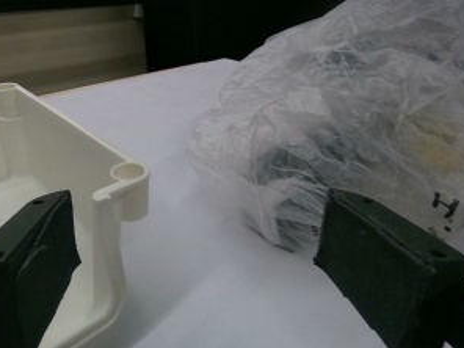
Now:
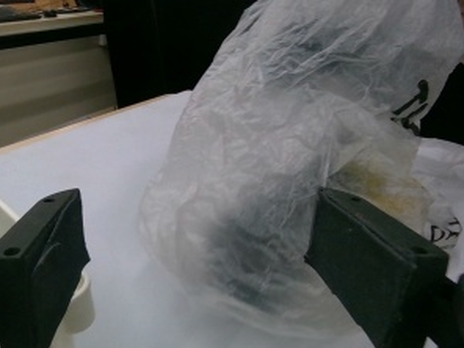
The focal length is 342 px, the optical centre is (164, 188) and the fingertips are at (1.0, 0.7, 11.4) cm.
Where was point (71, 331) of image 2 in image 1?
[127, 218]
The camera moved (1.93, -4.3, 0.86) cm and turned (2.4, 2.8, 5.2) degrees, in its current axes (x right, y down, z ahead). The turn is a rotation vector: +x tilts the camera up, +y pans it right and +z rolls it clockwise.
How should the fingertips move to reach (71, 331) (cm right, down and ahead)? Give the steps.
Same point in image 1: (127, 218)
Lens distortion: small
With the camera's turn undone = (127, 218) rotated by (-2.4, -2.8, -5.2) degrees = (113, 237)
Shift in y = 237 − 331 = -94 px
Pixels from centre = 237 − 188 = 49 px
Depth = (focal length × move down − pixels from centre × move ahead) ÷ shift = (342 × (-4.3) − 49 × 0.86) ÷ (-94) = (-1470.6 − 42.14) ÷ (-94) = -1512.74 ÷ (-94) = 16.1 cm
Right of the camera = (x − centre x) × depth ÷ focal length = (71 − 164) × 16.1 ÷ 342 = -4.4 cm
Down from the camera = (y − centre y) × depth ÷ focal length = (331 − 188) × 16.1 ÷ 342 = 6.7 cm
From the fingertips = (right, down, depth) − fingertips = (-4.4, 6.7, 16.1) − (1.0, 0.7, 11.4) = (-5.4, 6.0, 4.7) cm
Between the fingers? no
